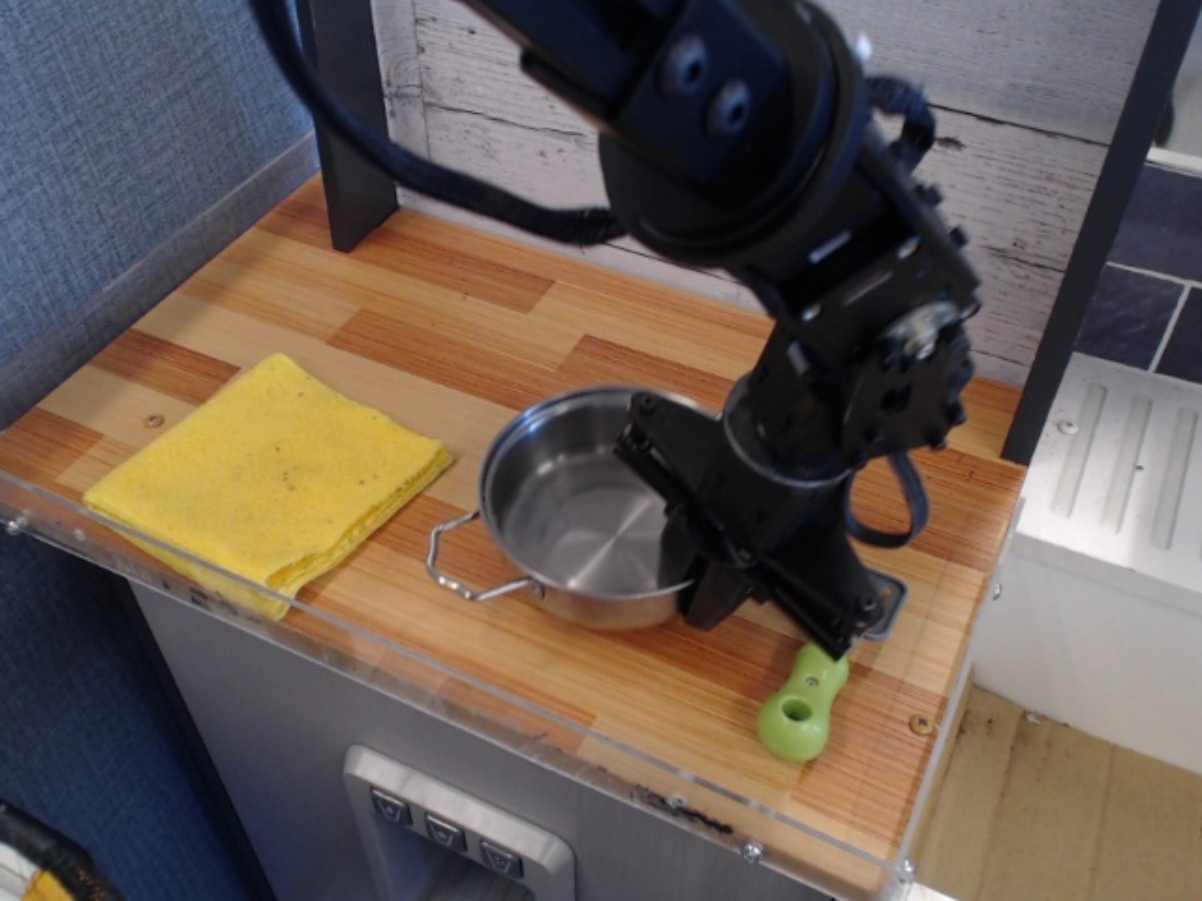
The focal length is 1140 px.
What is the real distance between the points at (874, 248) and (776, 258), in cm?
2.0
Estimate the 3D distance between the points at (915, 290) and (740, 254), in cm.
6.2
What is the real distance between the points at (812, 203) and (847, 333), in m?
0.062
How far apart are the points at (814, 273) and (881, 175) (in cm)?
2.5
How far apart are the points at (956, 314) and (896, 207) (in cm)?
4.0
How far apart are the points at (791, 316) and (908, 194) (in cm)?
3.3
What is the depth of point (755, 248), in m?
0.190
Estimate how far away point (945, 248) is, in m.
0.229
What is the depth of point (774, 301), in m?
0.226
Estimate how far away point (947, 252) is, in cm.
23.1
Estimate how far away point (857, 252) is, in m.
0.225
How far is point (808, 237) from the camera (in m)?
0.217
